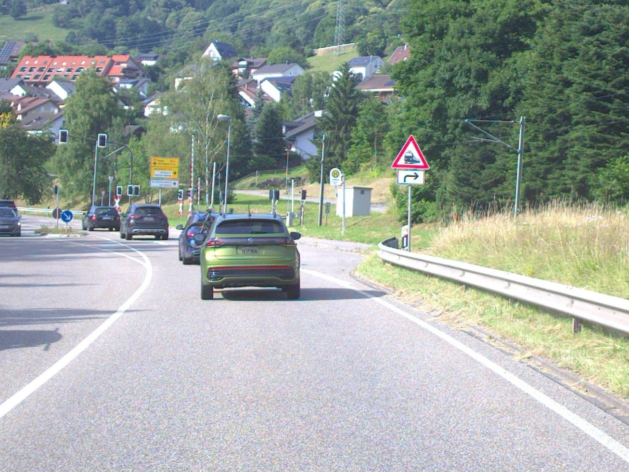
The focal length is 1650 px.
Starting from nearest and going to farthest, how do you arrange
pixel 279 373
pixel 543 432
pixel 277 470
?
pixel 277 470, pixel 543 432, pixel 279 373

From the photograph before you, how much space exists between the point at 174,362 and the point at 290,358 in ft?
3.99

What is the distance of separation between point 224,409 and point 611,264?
42.8 feet

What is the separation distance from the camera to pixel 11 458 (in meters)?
10.2

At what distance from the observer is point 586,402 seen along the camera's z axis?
13.2 meters

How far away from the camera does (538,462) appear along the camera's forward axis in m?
10.0

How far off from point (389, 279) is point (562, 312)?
13.5 meters

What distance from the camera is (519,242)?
107ft

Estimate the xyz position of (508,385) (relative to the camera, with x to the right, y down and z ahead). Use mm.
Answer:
(1716, 1310, 14571)

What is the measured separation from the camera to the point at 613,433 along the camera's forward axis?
11412 millimetres

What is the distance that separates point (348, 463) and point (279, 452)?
597mm

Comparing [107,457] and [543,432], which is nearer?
[107,457]

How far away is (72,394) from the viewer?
1372 cm

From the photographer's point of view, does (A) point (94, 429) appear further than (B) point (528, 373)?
No

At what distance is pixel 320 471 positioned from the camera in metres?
9.65

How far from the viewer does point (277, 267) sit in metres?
27.2

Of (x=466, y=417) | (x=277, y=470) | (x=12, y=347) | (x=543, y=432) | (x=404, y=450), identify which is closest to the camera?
(x=277, y=470)

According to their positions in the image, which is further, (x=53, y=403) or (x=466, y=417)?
(x=53, y=403)

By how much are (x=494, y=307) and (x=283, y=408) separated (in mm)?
9707

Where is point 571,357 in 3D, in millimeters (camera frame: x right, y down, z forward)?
(2497, 1170, 15975)

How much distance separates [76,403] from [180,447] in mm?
2570

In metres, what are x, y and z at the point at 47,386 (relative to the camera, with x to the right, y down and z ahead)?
(-2.30, 1.29, 14.27)

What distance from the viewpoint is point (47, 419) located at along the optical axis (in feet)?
39.8
